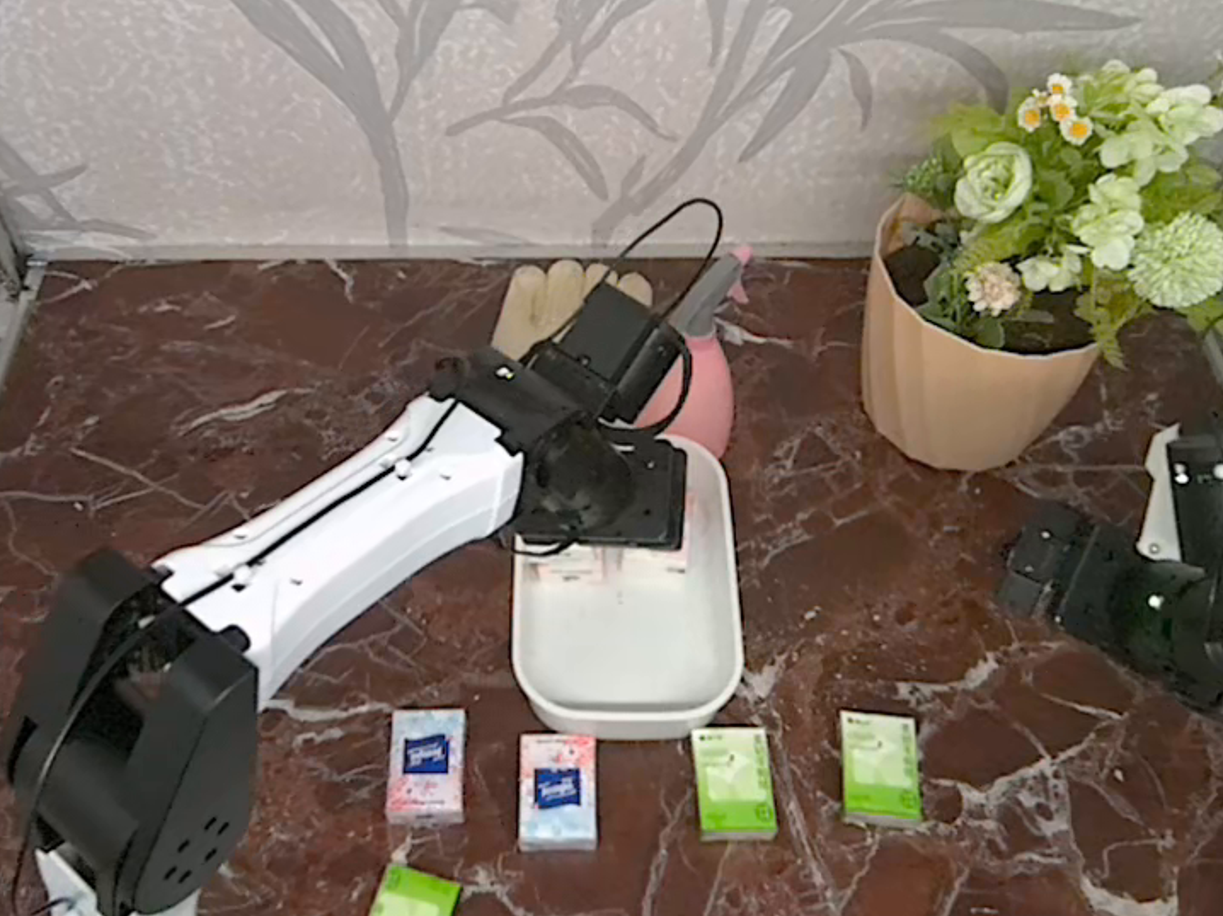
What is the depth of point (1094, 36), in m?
1.097
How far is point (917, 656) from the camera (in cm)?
96.4
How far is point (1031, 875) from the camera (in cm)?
85.7
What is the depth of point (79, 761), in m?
0.507
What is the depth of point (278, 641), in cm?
50.2
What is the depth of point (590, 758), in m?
0.886
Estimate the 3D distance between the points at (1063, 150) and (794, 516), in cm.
35.8
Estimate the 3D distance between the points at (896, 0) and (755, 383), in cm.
35.1
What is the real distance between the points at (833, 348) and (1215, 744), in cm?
44.2
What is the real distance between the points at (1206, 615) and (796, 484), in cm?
47.8
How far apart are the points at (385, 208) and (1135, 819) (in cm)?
82.5
